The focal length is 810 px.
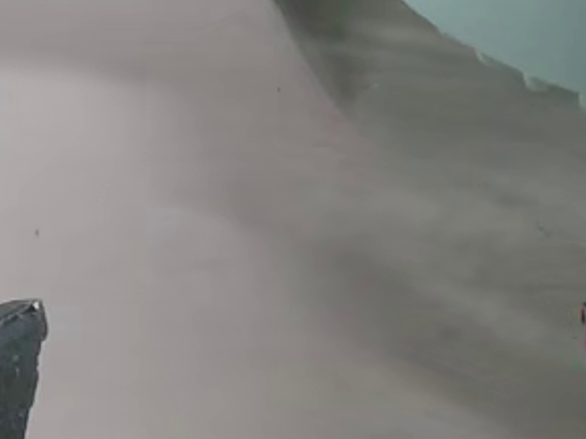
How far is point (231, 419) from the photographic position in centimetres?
15.4

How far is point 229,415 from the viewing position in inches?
6.08

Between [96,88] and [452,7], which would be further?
[96,88]

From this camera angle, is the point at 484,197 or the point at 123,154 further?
the point at 123,154

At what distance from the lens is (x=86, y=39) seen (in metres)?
0.220

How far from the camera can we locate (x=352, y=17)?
19.1 centimetres

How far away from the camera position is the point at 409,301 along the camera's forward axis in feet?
0.505

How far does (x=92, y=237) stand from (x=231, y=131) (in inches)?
1.61

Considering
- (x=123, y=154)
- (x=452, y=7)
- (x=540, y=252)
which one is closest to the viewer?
(x=452, y=7)

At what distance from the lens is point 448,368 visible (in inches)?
5.69

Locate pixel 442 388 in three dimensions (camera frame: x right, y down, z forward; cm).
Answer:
(2.7, 3.1, 14.3)

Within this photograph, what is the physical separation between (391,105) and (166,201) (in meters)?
0.055

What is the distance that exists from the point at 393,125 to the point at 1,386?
4.37 inches

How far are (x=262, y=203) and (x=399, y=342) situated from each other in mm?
45

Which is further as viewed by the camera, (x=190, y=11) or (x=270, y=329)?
(x=190, y=11)

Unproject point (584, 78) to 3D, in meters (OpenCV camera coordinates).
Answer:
(0.033, -0.016, 0.091)

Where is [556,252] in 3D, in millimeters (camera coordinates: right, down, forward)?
(48, 6, 148)

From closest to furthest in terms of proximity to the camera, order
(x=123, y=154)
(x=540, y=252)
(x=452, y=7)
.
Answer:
(x=452, y=7) → (x=540, y=252) → (x=123, y=154)

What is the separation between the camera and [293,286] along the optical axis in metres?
0.164

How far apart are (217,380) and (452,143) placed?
68 mm

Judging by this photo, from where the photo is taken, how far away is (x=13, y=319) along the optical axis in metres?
0.091

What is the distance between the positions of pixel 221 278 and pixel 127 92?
0.206ft

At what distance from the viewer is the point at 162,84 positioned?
20.2cm
